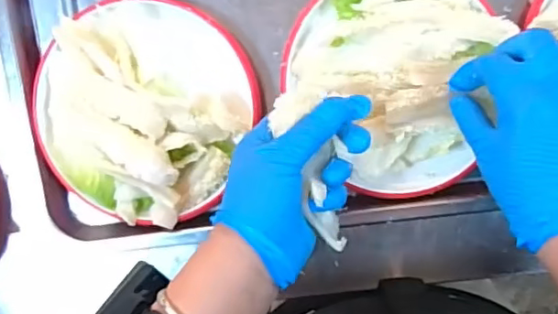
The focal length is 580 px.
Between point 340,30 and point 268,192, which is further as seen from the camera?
point 340,30

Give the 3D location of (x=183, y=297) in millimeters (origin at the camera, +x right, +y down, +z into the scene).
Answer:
(-55, 83, 340)

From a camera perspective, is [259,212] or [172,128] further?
[172,128]

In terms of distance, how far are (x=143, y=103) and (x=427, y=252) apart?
0.25 m

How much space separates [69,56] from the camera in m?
0.47

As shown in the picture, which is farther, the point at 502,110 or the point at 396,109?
the point at 396,109

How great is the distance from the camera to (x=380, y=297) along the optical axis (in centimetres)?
42.4

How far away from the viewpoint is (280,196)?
14.49 inches

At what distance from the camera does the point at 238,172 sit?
38.5 cm

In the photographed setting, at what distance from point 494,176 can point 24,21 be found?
1.251 ft

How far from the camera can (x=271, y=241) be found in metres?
0.36

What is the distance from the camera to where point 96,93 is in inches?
18.03

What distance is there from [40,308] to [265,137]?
31.0cm

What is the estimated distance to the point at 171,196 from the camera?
456mm

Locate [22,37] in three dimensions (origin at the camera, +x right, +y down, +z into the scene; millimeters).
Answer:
(-200, -93, 491)

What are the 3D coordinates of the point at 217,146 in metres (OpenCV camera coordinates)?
(-0.046, -0.007, 0.463)

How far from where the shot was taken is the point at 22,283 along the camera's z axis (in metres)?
0.55

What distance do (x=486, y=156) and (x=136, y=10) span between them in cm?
28.3

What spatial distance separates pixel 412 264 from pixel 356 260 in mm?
47

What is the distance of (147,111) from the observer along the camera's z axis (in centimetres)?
44.3

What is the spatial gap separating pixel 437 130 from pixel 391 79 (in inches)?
2.09
